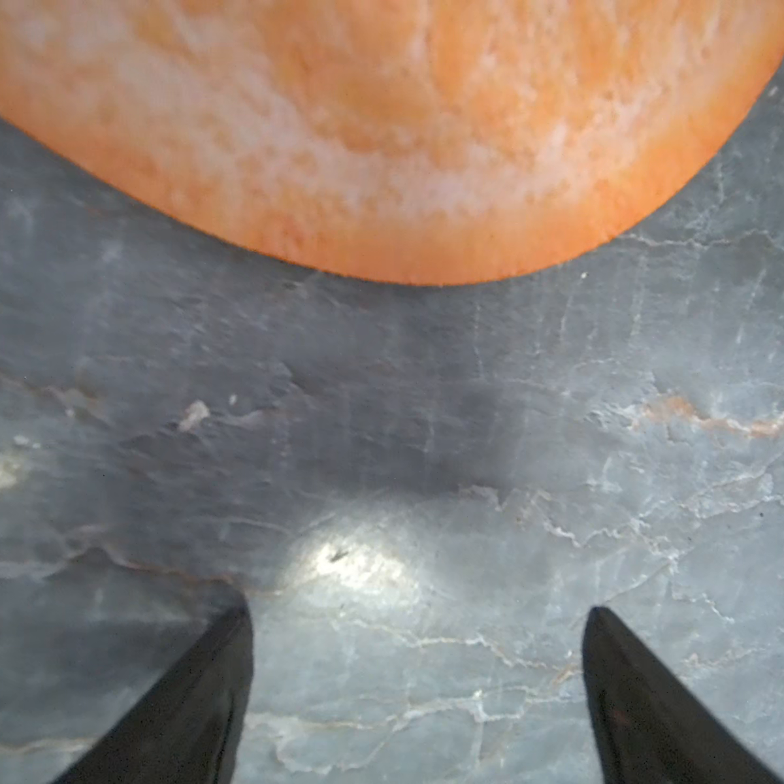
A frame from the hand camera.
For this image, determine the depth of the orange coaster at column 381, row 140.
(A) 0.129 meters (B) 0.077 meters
(B) 0.077 meters
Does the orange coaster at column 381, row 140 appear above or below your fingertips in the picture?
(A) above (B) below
(A) above
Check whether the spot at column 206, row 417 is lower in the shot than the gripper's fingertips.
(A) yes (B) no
(B) no
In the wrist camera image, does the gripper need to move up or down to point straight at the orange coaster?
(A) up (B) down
(A) up
